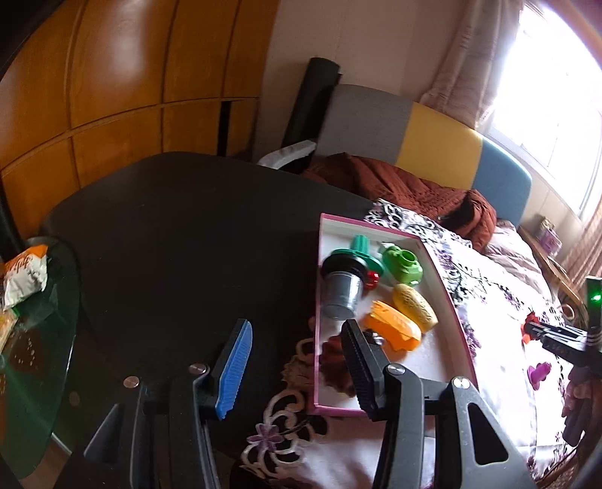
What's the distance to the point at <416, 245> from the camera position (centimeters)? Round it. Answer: 38 centimeters
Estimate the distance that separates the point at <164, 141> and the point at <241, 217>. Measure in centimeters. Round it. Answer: 69 centimeters
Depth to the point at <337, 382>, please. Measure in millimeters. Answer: 168 millimeters
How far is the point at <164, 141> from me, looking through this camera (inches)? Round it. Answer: 29 inches
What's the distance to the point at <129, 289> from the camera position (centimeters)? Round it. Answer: 24 centimeters
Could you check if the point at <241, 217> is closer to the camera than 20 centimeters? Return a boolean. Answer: False
